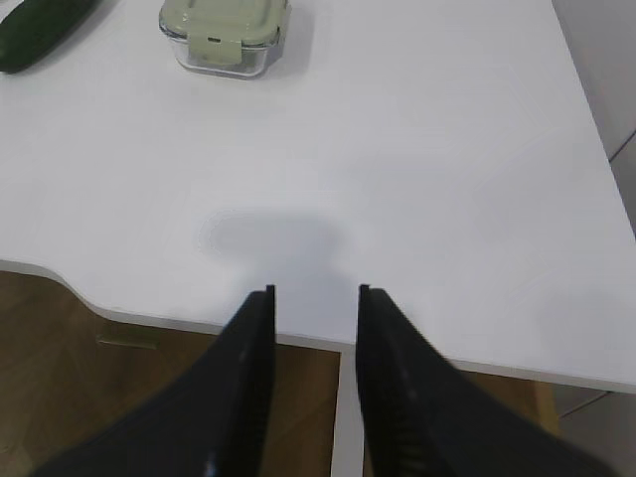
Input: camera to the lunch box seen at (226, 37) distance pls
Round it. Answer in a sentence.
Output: The distance from the camera to the lunch box seen at (226, 37) is 40 cm.
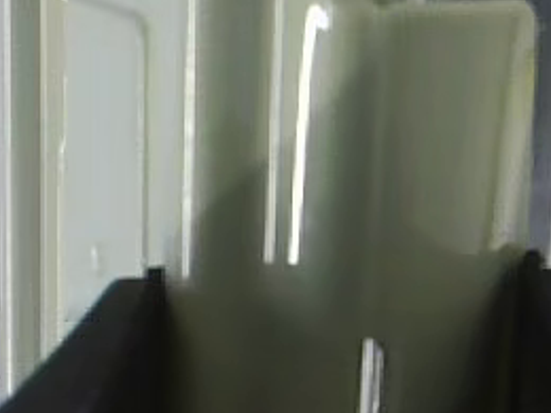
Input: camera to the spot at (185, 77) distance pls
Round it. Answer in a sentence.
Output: The distance from the camera to the spot at (185, 77) is 10 cm.
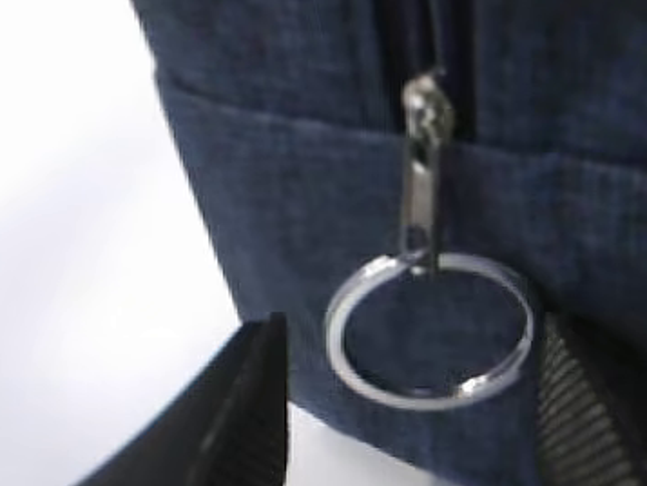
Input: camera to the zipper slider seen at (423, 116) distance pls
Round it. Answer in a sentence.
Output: The distance from the camera to the zipper slider seen at (423, 116) is 10 cm.
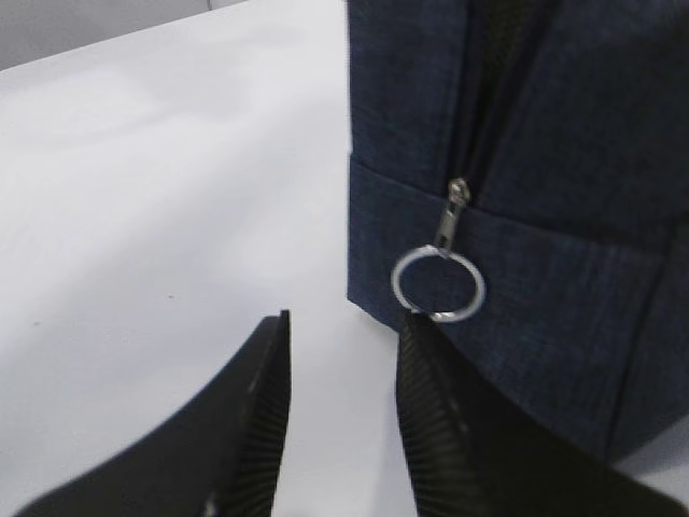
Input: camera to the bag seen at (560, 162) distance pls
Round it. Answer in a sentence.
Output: The distance from the camera to the bag seen at (560, 162) is 13 cm.
